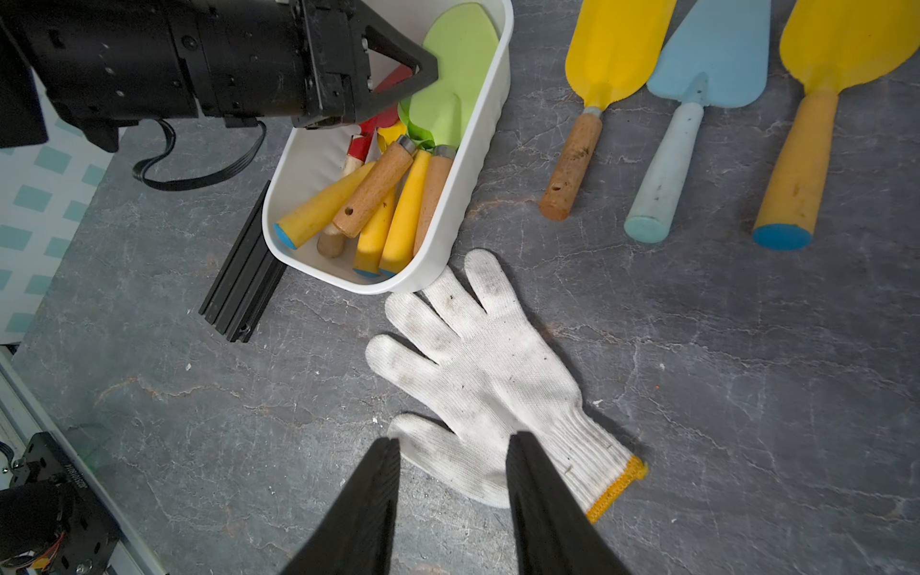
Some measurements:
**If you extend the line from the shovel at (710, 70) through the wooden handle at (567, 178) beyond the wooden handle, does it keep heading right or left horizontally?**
left

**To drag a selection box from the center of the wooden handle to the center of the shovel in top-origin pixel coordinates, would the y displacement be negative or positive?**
negative

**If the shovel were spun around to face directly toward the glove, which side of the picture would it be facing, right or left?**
left

